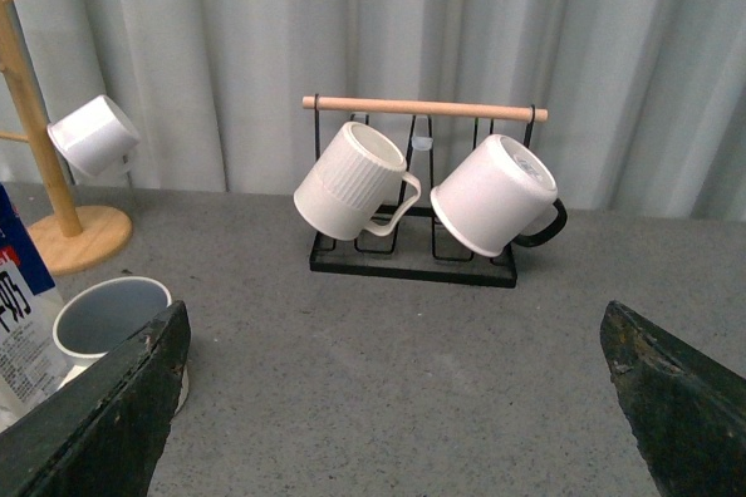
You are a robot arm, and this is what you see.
1. I want to know how far the dark handle at pixel (538, 239) is from the camera. Answer in meters.
0.507
2. On which side, left or right, of the fingers is the dark handle at pixel (538, 239)?
right
